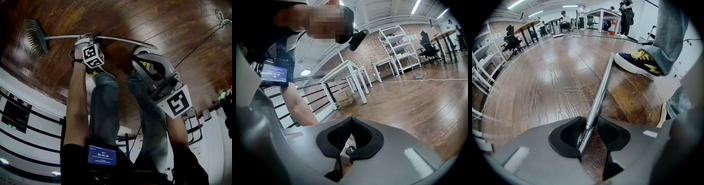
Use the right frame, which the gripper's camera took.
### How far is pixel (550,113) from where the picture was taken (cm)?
11.5 centimetres

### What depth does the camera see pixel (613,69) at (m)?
0.206 metres

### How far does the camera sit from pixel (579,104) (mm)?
129 millimetres

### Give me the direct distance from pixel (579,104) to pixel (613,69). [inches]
7.7 inches

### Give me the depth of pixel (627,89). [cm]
15.3 centimetres

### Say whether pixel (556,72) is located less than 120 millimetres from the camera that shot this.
No

